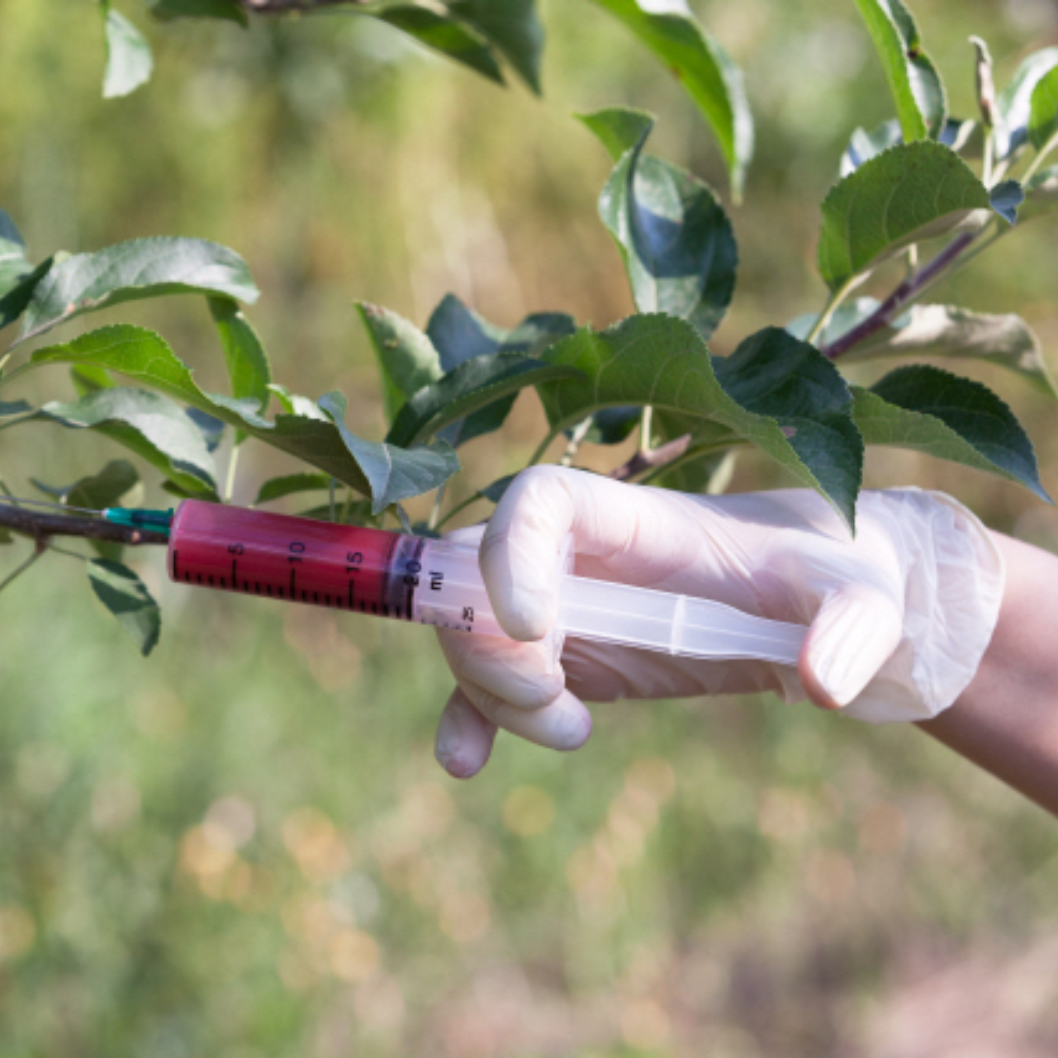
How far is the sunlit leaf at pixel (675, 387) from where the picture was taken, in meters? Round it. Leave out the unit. 0.38
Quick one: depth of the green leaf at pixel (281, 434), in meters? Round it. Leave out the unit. 0.37
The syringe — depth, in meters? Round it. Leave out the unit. 0.45
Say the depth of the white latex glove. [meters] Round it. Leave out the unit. 0.45
